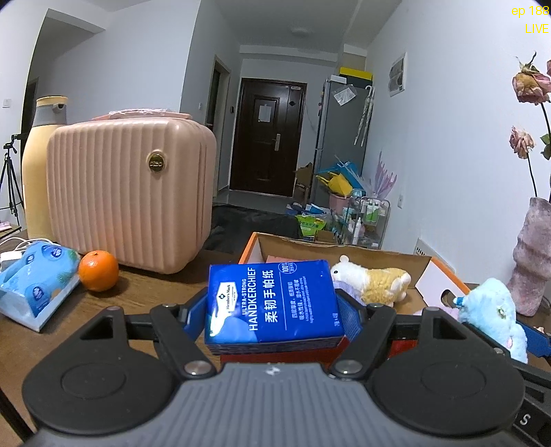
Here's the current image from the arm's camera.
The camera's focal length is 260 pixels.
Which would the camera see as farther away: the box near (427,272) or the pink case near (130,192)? I'd go with the box.
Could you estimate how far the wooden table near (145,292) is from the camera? The wooden table near (145,292) sits about 0.328 m away.
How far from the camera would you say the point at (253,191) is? The point at (253,191) sits about 4.794 m away.
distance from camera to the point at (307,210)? The depth is 2.805 m.
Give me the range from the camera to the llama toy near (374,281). Depth: 0.343 m.
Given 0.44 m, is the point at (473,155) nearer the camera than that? No
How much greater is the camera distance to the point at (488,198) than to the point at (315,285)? 0.606 m more distance.
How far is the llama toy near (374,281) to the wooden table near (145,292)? roughly 0.327 m
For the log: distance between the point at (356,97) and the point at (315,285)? Roughly 2.954 m in a straight line.
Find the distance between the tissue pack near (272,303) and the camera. Its depth is about 0.130 m.
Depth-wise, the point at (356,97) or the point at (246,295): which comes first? The point at (246,295) is closer to the camera.
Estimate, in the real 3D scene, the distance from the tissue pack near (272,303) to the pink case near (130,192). About 0.291 m apart.
